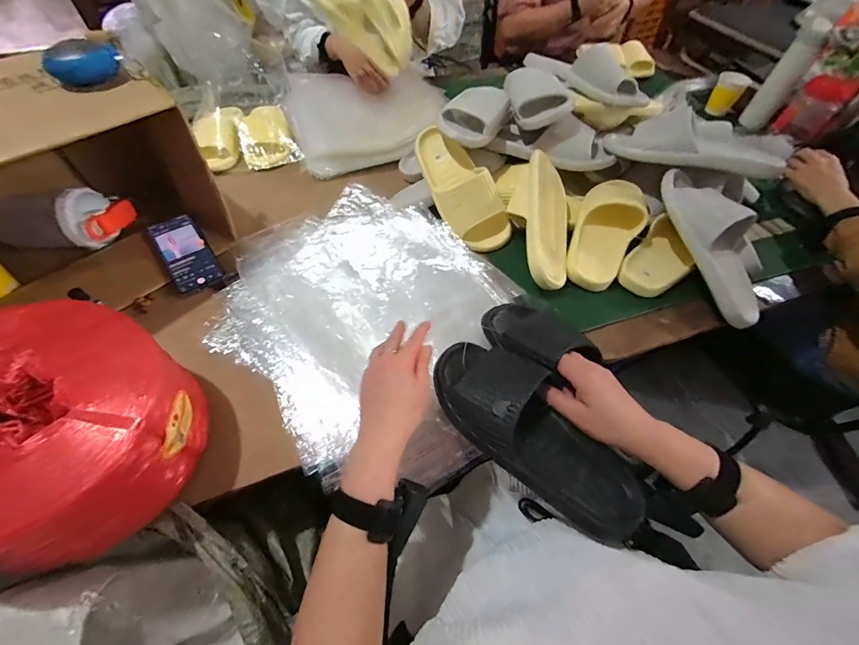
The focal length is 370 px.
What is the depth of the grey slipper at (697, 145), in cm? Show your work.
Opposite edges: (602, 138), (786, 164)
Physical size parallel to the image plane: about 32.4 cm
Size in pixels = sqrt((786 - 602)^2 + (164 - 138)^2) = 186 px
Depth = focal length * physical size / size in pixels = 370 * 32.4 / 186 = 64.5 cm
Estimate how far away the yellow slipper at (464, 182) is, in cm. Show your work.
Opposite edges: (434, 126), (487, 252)
Physical size parallel to the image plane: about 24.3 cm
Size in pixels = sqrt((487 - 434)^2 + (252 - 126)^2) = 137 px
Depth = focal length * physical size / size in pixels = 370 * 24.3 / 137 = 65.6 cm
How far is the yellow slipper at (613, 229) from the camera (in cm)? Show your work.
Opposite edges: (632, 183), (573, 283)
Physical size parallel to the image plane: about 19.9 cm
Size in pixels = sqrt((632 - 573)^2 + (283 - 183)^2) = 116 px
Depth = focal length * physical size / size in pixels = 370 * 19.9 / 116 = 63.5 cm
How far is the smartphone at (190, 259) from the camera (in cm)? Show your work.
Opposite edges: (168, 220), (204, 287)
Physical size parallel to the image plane: about 13.0 cm
Size in pixels = sqrt((204 - 168)^2 + (287 - 220)^2) = 76 px
Depth = focal length * physical size / size in pixels = 370 * 13.0 / 76 = 63.3 cm
